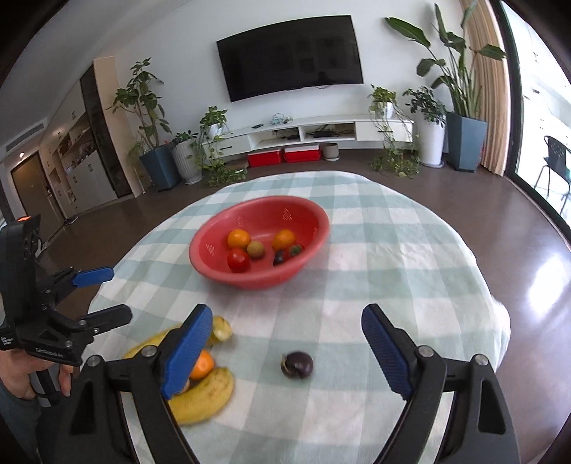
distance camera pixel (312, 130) Roughly 1.90 m
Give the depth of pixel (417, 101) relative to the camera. Roughly 1.33 m
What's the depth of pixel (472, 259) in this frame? Roughly 0.24 m
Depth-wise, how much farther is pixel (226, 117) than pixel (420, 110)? Roughly 0.60 m
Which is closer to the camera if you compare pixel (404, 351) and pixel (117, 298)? Pixel (404, 351)
